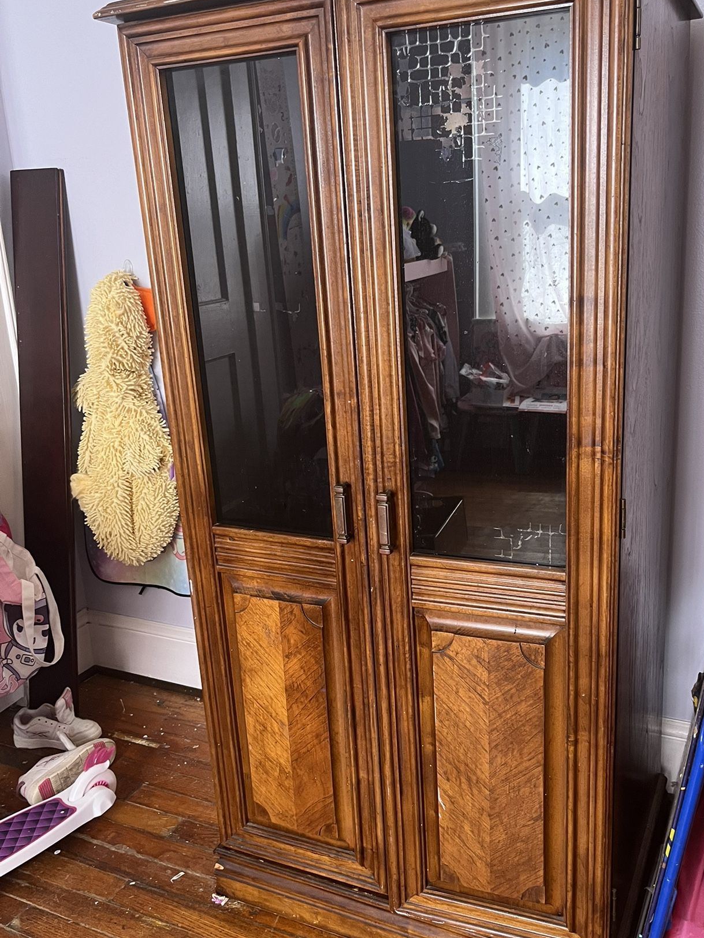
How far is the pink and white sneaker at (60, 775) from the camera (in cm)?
235.2
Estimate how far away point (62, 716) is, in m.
2.57
